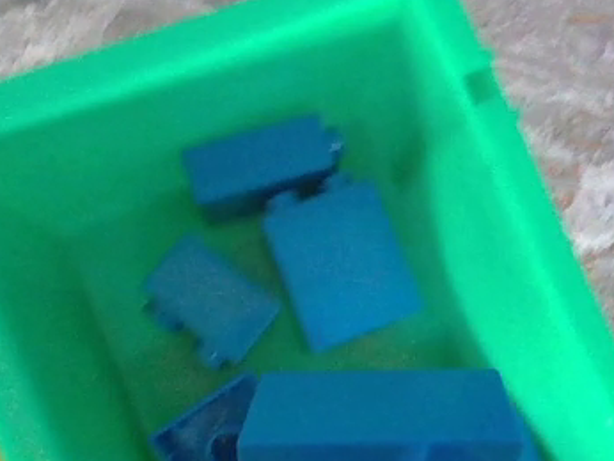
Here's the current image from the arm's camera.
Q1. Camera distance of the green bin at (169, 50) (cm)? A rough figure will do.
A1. Roughly 15 centimetres.

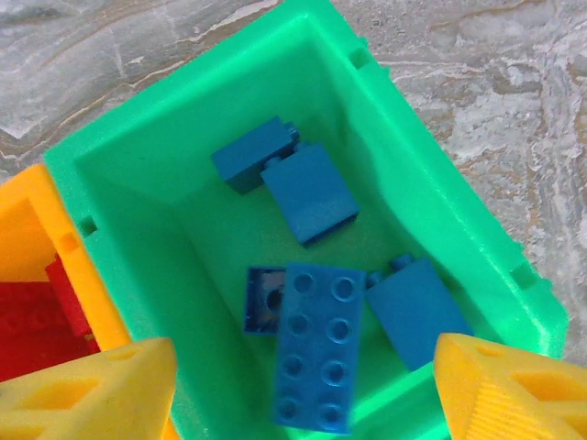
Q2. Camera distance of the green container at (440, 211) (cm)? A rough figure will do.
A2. Roughly 12 centimetres.

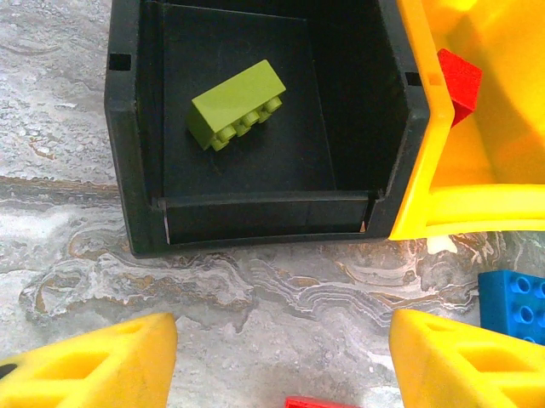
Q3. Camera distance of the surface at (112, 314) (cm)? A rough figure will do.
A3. Roughly 16 centimetres.

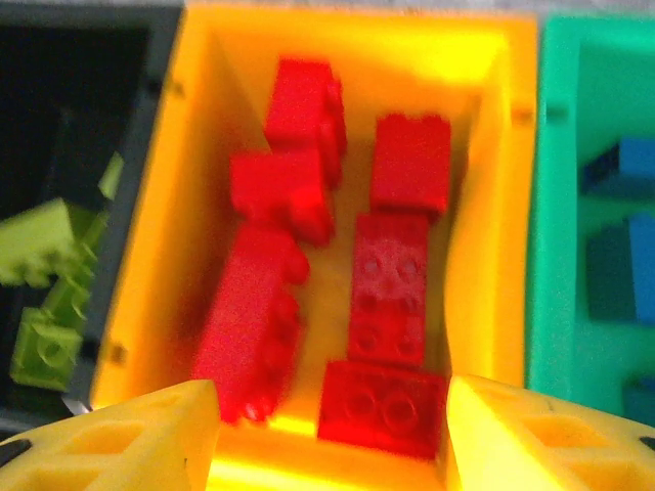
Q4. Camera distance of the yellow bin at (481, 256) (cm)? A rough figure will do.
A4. Roughly 12 centimetres.

